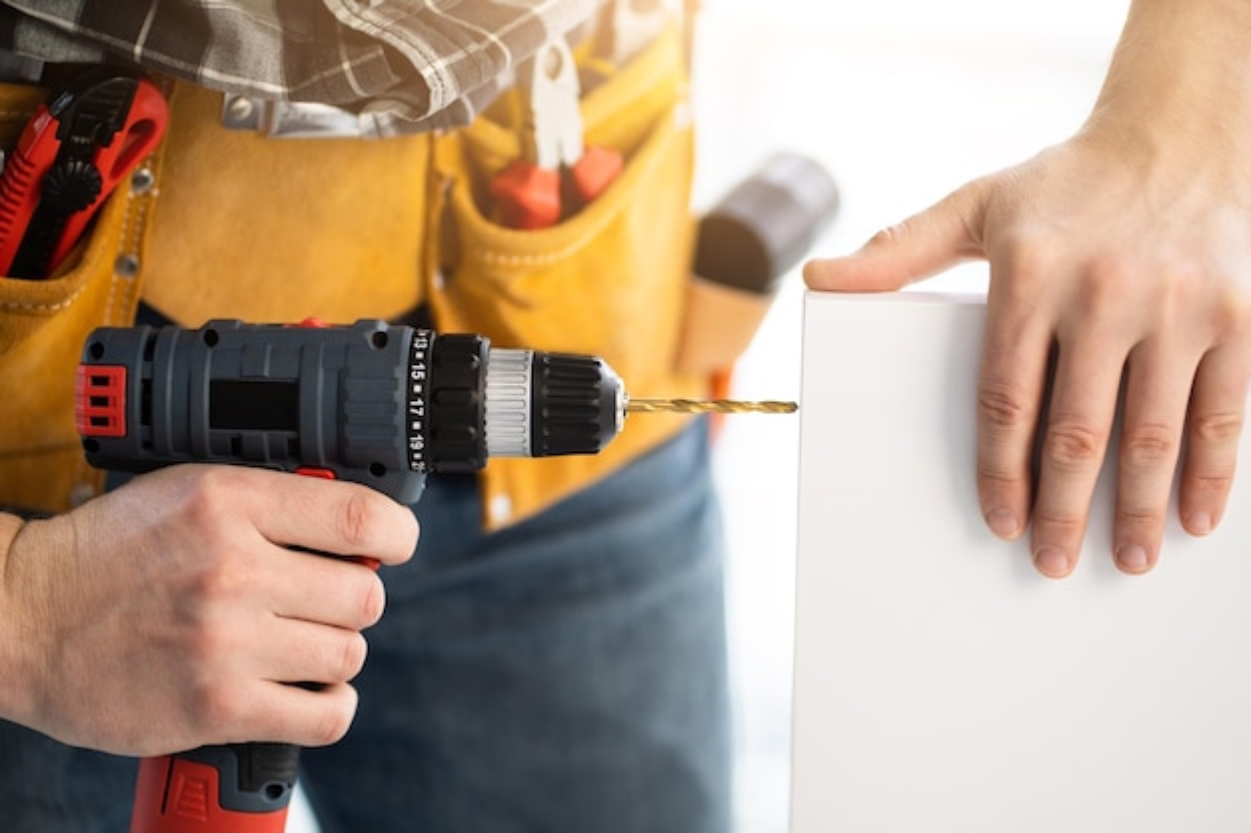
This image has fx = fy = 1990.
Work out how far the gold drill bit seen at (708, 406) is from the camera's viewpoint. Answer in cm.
It's roughly 73.0 cm from the lens.
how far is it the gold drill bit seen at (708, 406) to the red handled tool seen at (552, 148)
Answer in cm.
Somewhere around 15.6 cm.
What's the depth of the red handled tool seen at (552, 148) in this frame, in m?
The camera is 0.825 m from the red handled tool seen at (552, 148).
